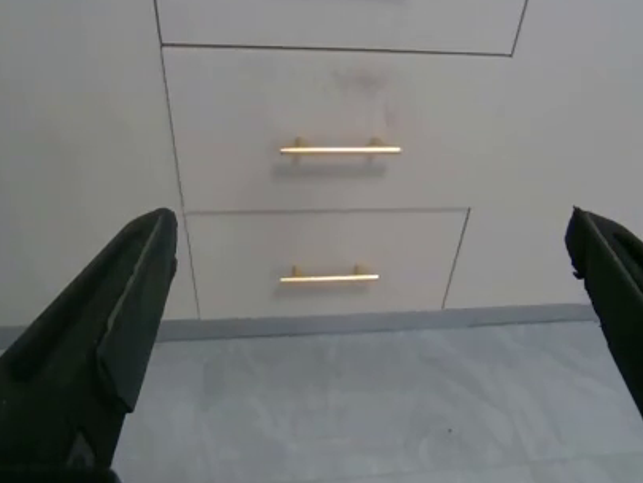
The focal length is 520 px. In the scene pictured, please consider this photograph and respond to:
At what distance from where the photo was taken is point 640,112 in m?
0.651

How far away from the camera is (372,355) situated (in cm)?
89.4

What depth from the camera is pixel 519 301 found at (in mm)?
854

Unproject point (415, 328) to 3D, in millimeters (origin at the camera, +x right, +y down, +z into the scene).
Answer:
(171, 158, 938)

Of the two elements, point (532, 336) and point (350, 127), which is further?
point (532, 336)

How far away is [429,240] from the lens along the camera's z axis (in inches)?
29.26

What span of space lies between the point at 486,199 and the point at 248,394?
47.5 cm

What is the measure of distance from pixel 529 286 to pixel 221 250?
1.623 ft

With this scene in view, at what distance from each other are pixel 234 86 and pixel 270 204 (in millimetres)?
163

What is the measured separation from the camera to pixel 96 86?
0.570m

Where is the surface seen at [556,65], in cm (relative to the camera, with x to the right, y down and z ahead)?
(27.8, -20.8, 59.9)

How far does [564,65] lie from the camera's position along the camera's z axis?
0.600m

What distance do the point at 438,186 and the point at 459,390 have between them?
0.364 m

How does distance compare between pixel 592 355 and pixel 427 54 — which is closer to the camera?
pixel 427 54

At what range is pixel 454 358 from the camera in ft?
2.935

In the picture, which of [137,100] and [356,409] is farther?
[356,409]

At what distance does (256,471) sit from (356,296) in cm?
29.0

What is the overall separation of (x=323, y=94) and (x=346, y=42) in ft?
0.209

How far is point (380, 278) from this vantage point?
2.566 ft

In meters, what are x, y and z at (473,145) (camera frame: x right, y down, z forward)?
(0.195, -0.123, 0.654)

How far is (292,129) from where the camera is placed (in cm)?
61.6
